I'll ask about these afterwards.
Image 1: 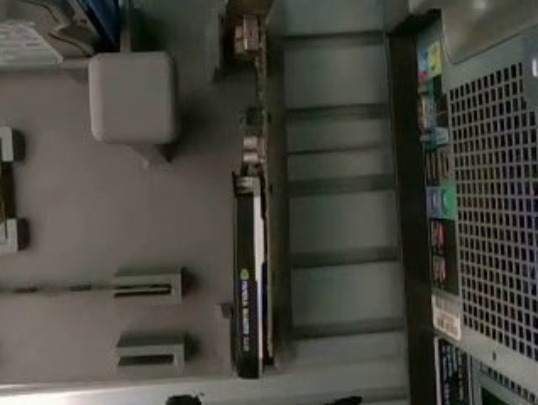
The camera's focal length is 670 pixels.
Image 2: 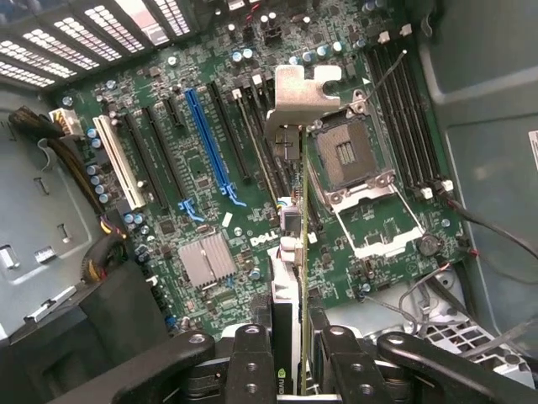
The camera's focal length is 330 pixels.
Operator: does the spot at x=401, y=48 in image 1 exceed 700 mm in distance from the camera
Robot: no
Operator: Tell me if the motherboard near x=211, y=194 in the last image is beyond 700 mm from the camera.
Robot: no
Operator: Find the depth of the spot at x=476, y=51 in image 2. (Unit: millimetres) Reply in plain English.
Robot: About 240 mm.
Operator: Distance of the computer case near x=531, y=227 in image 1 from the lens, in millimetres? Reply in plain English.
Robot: The computer case near x=531, y=227 in image 1 sits about 250 mm away.
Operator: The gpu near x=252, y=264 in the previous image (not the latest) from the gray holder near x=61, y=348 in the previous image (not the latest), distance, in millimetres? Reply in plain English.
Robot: Looks like 135 mm.
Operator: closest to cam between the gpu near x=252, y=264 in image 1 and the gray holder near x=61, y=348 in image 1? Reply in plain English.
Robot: The gpu is nearer the lens.
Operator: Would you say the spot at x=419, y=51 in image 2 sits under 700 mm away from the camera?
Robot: yes
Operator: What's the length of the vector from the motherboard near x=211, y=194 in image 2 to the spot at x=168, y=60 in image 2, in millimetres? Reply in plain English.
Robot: approx 124 mm
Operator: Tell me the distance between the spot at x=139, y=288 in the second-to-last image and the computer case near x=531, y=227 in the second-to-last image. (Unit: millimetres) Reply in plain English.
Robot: roughly 185 mm
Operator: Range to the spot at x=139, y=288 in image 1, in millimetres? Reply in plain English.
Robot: I'd say 334 mm.
